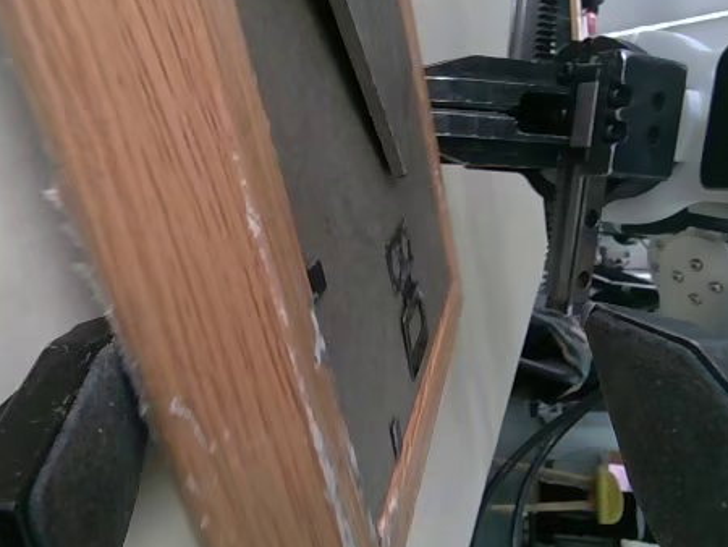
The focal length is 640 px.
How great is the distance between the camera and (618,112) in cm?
19.7

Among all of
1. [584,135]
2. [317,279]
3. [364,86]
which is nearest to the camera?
[317,279]

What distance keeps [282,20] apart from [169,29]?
0.035 meters

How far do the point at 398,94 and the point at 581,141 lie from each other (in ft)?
0.229

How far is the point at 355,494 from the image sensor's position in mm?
97

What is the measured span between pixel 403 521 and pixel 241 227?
3.19 inches

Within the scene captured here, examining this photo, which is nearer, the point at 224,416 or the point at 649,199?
the point at 224,416

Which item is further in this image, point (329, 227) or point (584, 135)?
point (584, 135)

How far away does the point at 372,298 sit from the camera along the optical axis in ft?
0.444

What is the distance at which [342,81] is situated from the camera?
13.1cm

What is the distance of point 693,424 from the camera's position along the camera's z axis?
0.077 metres

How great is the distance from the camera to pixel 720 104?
7.99 inches

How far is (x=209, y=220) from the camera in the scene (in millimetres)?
79

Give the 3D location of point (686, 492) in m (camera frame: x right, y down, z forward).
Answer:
(0.038, 0.026, 0.077)

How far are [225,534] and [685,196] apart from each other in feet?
0.620

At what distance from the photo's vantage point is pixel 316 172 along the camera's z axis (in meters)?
0.111

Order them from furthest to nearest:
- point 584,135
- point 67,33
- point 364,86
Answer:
point 584,135 > point 364,86 > point 67,33

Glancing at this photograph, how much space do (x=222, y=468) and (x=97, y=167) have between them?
0.043 meters

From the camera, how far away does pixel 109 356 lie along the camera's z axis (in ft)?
0.241

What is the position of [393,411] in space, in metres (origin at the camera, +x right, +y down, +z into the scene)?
(0.006, 0.030, 0.139)

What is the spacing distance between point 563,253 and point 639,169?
1.36 inches

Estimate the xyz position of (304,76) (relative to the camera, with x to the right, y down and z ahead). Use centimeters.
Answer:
(-1.0, -3.4, 11.2)
